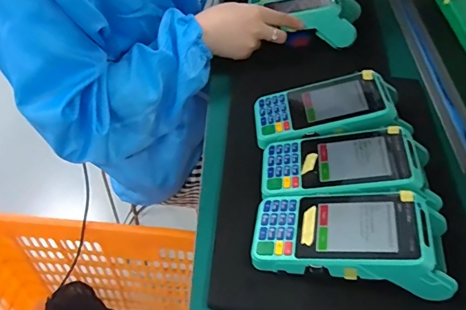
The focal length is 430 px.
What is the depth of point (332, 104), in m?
0.468
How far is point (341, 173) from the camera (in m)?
0.409
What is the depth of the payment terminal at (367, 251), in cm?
39.0
